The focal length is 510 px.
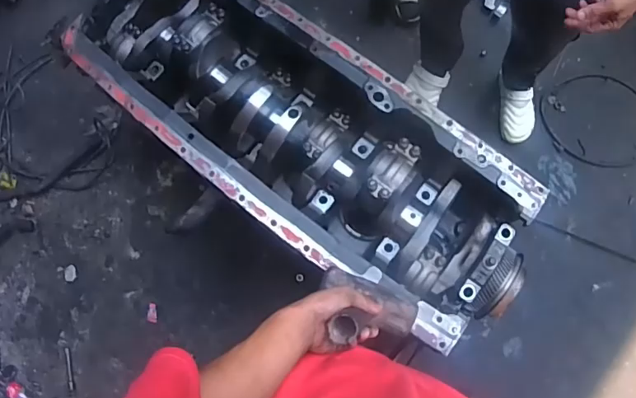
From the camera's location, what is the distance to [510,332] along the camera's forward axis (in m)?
1.365

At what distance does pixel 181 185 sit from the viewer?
4.735ft

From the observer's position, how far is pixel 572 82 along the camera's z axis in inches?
58.54

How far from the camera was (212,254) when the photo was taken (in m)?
1.399

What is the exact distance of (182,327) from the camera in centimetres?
135.4

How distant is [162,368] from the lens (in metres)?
0.378

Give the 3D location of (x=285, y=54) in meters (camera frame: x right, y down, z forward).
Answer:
(-0.073, -0.304, 1.050)

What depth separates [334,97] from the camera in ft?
3.424

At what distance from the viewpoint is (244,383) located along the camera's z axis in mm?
486

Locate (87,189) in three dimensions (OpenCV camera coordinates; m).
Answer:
(-0.699, -0.017, 1.422)

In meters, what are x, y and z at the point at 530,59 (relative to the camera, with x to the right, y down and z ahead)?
(0.528, -0.346, 1.150)

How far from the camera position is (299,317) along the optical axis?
0.567 meters
